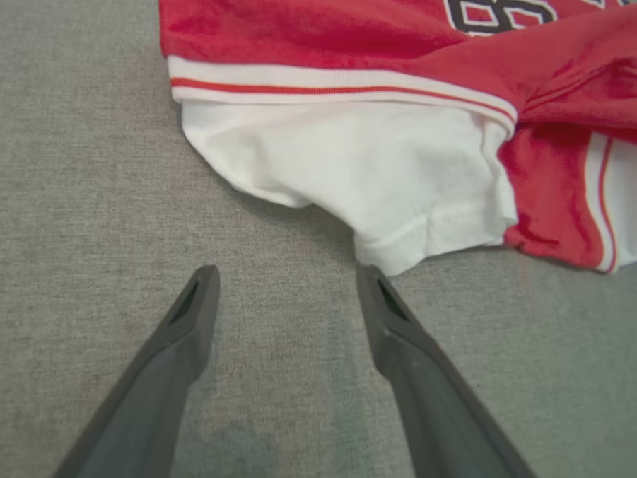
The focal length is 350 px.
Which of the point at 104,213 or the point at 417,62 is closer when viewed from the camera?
the point at 104,213

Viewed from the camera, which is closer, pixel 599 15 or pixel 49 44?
pixel 49 44

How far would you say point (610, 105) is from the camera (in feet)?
0.566

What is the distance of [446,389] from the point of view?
2.51 inches

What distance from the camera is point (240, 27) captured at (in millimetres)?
142

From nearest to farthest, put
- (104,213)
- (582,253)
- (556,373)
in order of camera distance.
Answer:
(104,213), (556,373), (582,253)

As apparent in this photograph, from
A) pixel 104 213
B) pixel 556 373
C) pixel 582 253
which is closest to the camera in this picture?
pixel 104 213

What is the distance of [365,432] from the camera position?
0.116 m

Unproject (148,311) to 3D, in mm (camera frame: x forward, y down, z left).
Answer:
(112, 24, 57)

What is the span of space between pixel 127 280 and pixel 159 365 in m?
0.058

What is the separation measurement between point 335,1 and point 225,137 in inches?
3.10

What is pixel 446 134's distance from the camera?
142 millimetres

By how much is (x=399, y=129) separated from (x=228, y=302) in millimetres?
93

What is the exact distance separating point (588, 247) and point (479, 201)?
78 mm

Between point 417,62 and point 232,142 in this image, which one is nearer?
point 232,142

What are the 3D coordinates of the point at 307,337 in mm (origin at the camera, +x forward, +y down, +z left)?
(124, 36, 3)

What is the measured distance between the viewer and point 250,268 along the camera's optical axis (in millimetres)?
128

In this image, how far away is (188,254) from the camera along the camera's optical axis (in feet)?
0.407

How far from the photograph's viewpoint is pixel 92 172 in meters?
0.127

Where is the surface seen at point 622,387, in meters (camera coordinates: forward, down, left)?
(0.157, 0.068, -0.139)

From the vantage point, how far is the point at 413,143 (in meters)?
0.136

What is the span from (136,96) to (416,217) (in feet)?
0.433

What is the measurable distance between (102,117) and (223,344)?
108 millimetres
